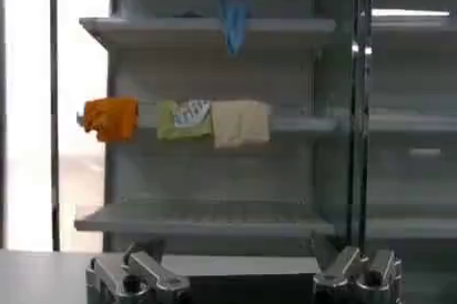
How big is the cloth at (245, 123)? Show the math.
Actual size ≈ 18.3 cm
Endpoints: (213, 125), (268, 122)
Size in pixels = √((268 - 213)² + (125 - 122)²) = 55 px
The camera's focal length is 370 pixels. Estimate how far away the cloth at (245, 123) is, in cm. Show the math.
Depth = focal length × actual size / size in pixels = 370 × 18.3 / 55 = 123.1 cm
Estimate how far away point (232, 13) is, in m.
1.25
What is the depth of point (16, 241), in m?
1.94
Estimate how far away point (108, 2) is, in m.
1.75
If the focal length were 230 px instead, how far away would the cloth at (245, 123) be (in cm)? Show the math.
Depth = focal length × actual size / size in pixels = 230 × 18.3 / 55 = 76.5 cm
